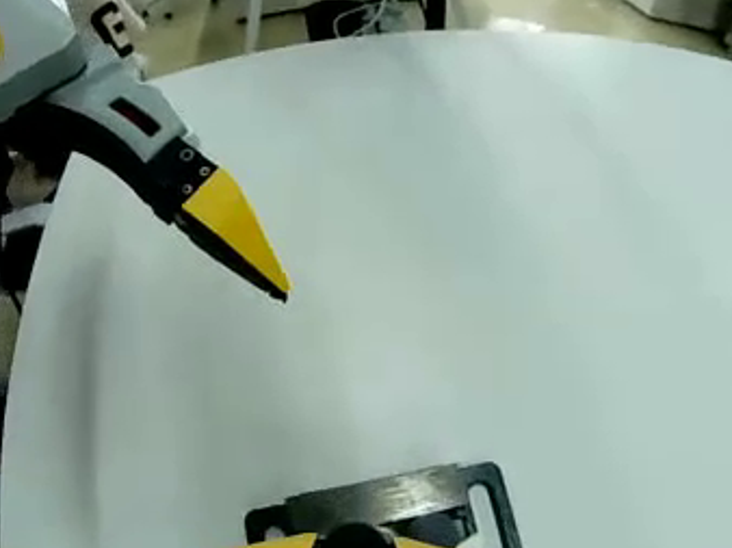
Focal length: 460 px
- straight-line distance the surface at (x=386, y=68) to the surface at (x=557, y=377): 36.6 cm.
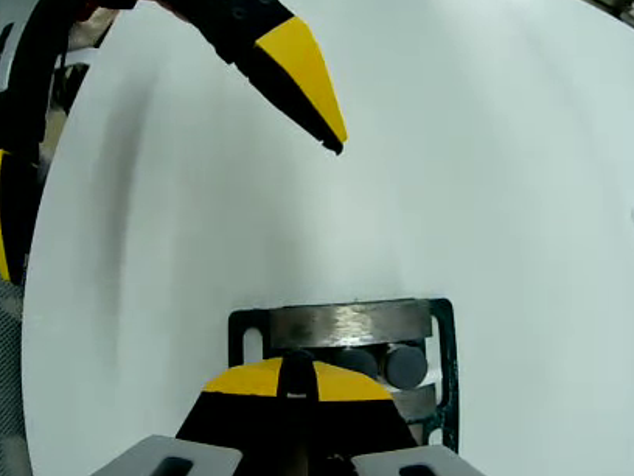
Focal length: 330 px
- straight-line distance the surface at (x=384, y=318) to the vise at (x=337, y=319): 2.3 cm.
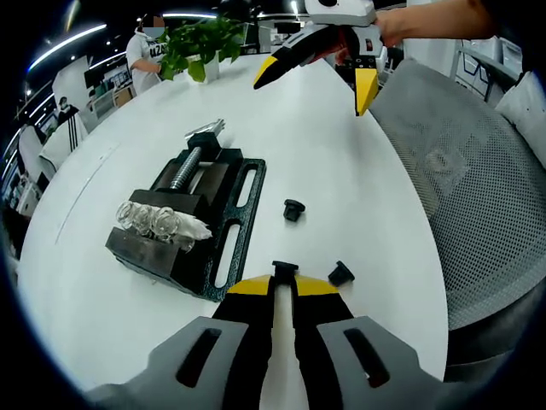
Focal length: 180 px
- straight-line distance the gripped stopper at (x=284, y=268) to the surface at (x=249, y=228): 4.7 cm.
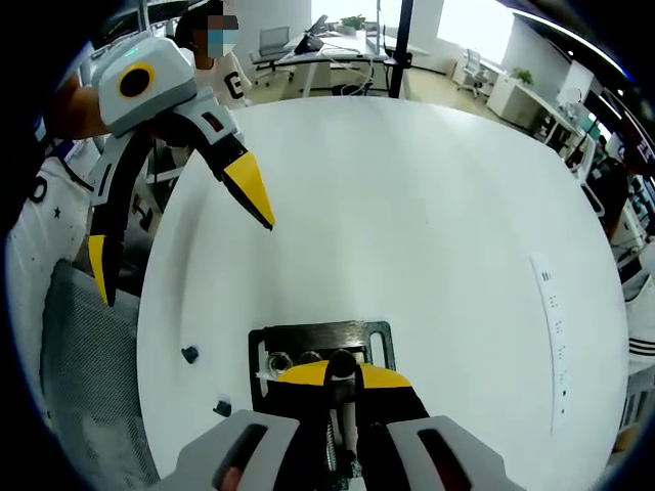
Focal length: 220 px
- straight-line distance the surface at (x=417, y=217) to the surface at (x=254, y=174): 20.5 cm.
